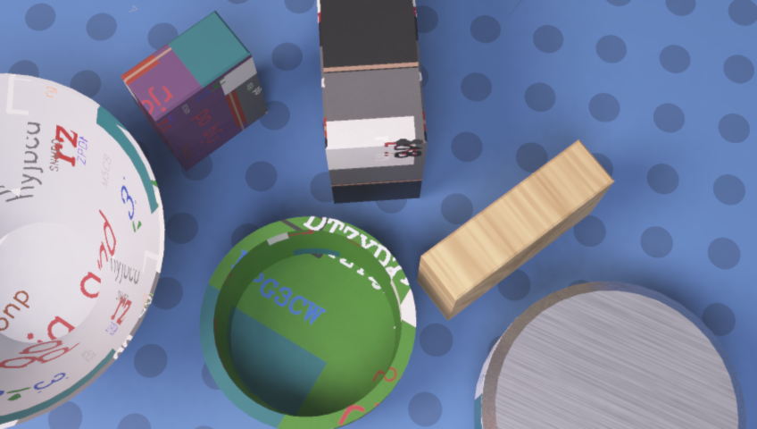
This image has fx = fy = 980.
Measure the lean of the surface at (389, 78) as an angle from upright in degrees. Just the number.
90
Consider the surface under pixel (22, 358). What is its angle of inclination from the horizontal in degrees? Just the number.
59
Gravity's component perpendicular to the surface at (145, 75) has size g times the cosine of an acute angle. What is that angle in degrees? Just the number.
0
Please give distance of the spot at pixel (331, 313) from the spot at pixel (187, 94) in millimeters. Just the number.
93
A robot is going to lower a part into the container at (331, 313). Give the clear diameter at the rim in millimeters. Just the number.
62
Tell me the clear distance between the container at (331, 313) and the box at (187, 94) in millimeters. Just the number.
43
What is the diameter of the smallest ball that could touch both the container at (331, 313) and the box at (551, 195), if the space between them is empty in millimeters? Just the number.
6
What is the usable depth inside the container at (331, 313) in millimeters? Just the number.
27
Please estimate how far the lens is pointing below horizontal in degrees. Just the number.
74
